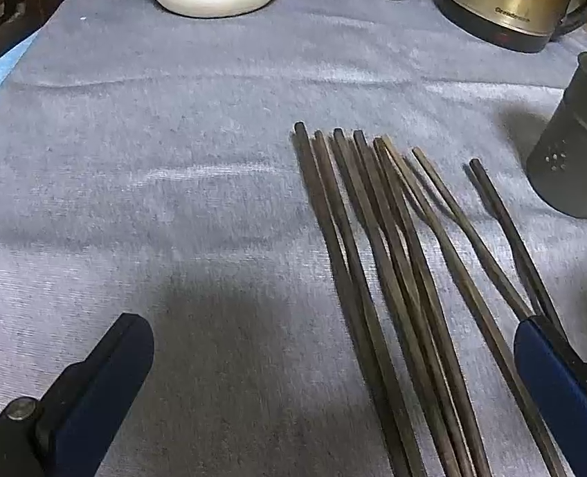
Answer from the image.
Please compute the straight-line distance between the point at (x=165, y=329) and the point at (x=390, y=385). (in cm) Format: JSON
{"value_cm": 11.0}
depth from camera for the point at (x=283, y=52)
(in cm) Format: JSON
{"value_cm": 35.1}
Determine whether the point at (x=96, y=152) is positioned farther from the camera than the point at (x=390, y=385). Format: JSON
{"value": true}
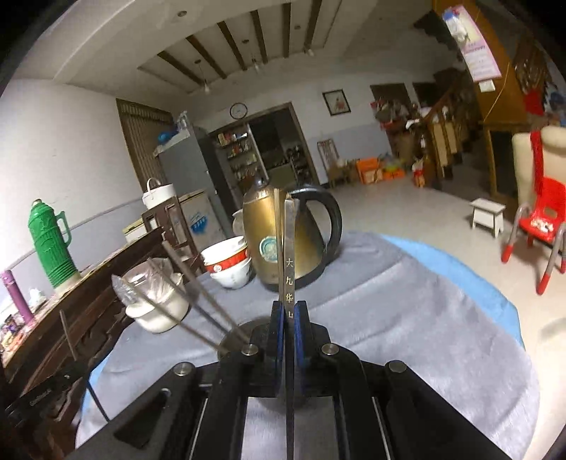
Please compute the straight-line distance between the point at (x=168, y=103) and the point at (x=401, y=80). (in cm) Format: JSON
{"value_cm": 499.2}
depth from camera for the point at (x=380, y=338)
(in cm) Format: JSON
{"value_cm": 26.0}
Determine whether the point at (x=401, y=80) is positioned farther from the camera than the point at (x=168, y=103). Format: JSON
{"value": true}
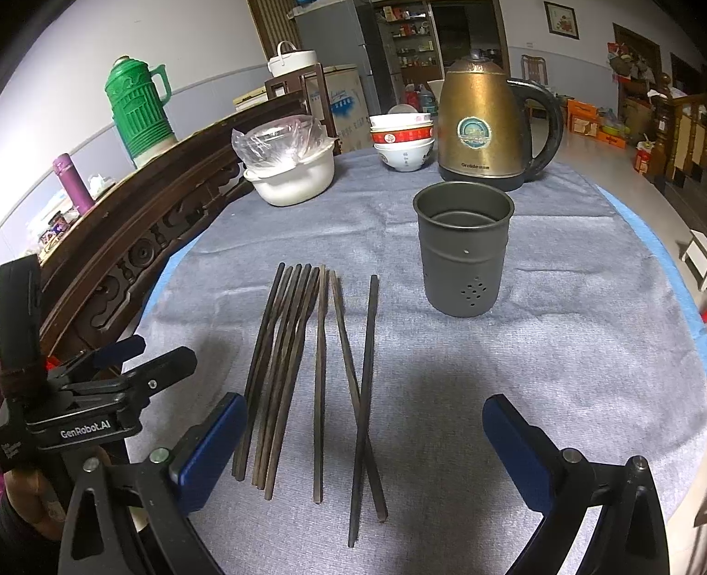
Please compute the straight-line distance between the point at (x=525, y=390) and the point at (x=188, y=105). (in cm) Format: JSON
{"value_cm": 201.2}
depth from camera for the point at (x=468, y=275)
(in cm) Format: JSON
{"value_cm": 20.9}
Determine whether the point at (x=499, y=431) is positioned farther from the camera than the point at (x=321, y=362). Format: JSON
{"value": false}
